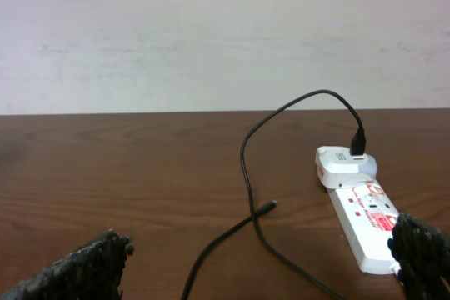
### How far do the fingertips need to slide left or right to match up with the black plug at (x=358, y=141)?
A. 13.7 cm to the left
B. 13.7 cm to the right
B

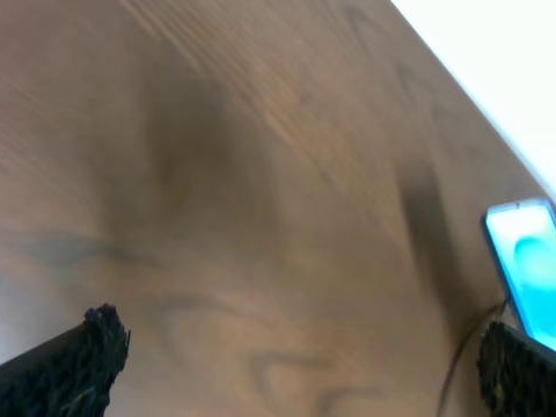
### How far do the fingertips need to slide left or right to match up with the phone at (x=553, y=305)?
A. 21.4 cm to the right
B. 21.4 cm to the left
A

